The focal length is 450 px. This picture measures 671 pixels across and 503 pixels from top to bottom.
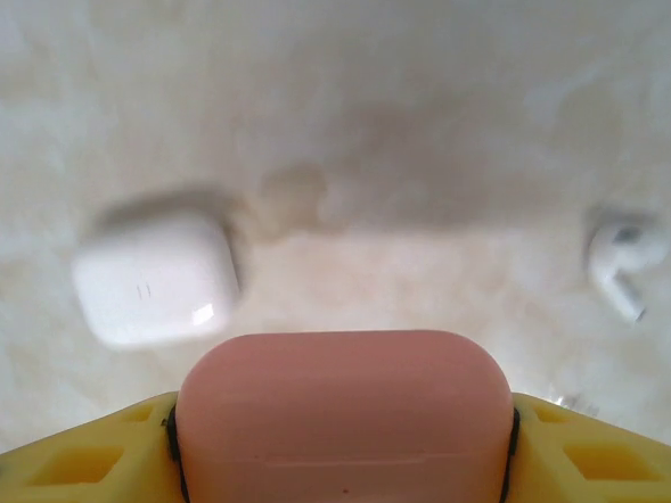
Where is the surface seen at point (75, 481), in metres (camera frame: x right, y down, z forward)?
(-0.039, 0.035, 0.068)

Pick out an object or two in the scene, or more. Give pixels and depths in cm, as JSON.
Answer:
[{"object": "white case", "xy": [154, 281], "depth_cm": 15.3}, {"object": "white bud", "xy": [627, 258], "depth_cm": 14.0}, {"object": "pink case", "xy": [342, 429], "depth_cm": 6.9}]

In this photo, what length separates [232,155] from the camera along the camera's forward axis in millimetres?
162

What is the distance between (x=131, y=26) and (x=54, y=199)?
0.07 m

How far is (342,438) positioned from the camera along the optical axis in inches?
2.70

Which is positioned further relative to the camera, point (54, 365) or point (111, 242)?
point (54, 365)

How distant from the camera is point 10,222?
18.2 centimetres

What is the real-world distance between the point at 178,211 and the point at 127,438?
110 mm

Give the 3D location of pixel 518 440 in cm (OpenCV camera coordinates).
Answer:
(3.0, 3.1, 7.3)

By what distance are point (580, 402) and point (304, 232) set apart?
0.12 metres

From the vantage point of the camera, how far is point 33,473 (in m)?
0.06

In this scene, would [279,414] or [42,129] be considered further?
[42,129]

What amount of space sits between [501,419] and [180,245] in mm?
115

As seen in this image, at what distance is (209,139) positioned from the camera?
0.16 meters

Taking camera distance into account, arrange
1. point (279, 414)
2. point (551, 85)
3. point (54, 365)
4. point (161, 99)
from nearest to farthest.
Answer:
point (279, 414) → point (551, 85) → point (161, 99) → point (54, 365)

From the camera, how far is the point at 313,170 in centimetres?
15.9

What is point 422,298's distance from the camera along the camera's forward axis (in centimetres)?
16.1

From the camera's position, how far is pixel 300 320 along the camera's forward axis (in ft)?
0.56
